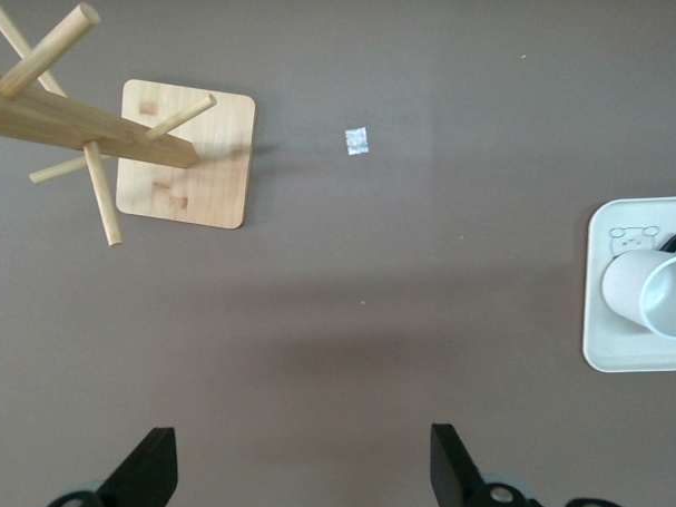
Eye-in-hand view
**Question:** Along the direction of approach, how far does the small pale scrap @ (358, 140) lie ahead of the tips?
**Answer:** about 37.3 cm

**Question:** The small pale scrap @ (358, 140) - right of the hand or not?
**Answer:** yes

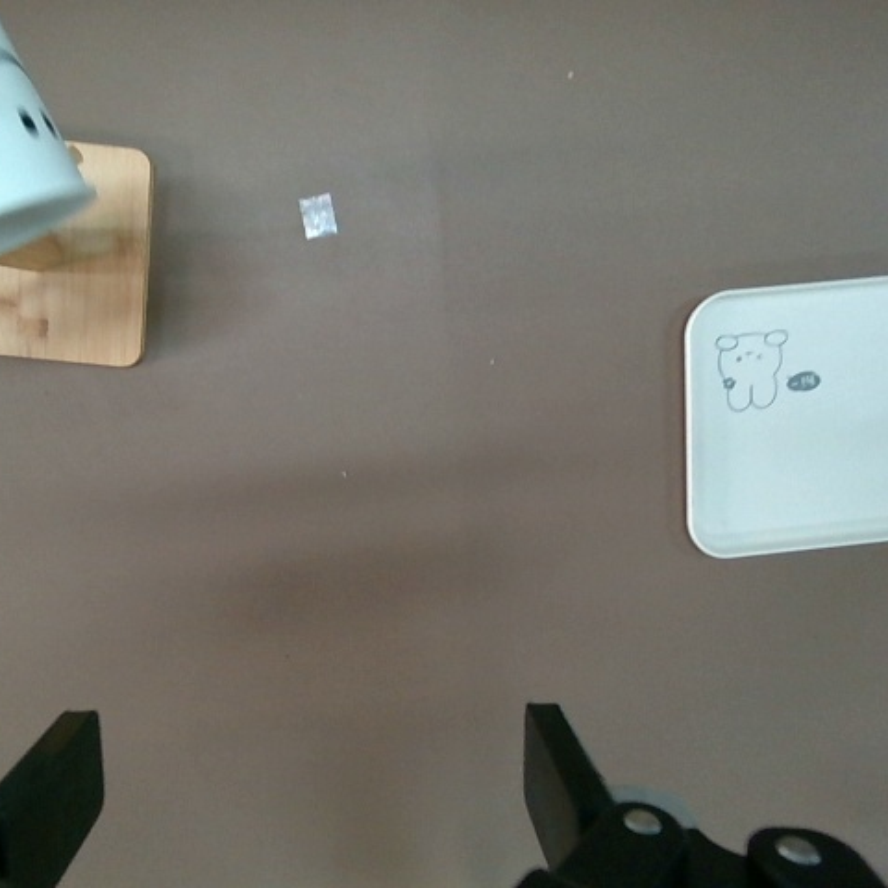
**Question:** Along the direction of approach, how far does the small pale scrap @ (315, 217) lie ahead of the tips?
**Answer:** about 39.6 cm

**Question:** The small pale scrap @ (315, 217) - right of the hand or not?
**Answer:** no

